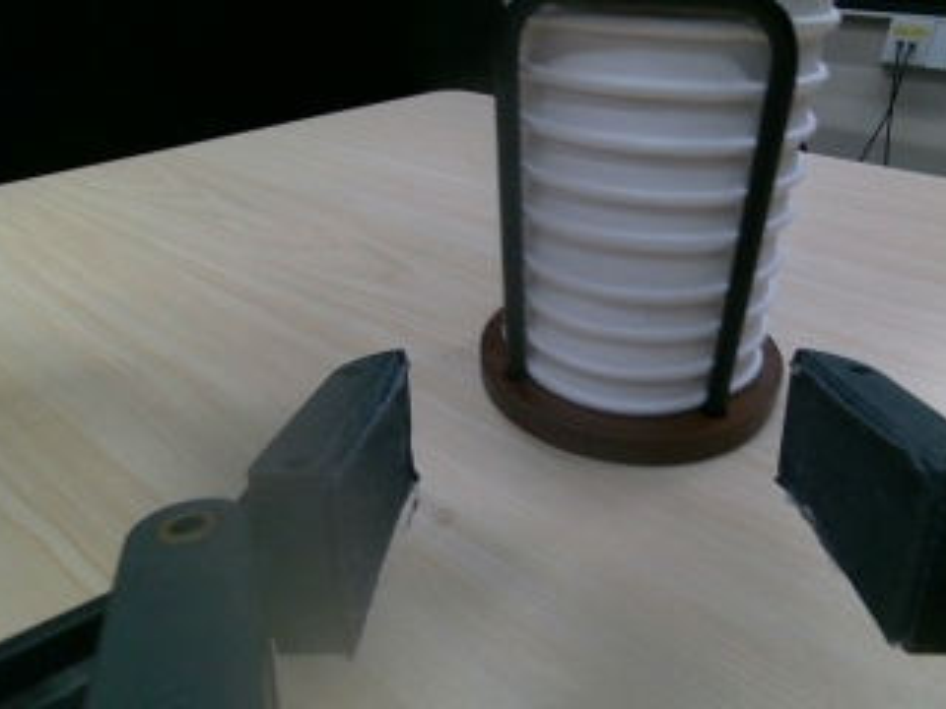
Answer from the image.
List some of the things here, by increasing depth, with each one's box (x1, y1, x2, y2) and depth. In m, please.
1. white ribbed lantern: [482, 0, 840, 464]; 0.153 m
2. white power outlet: [881, 15, 937, 68]; 1.291 m

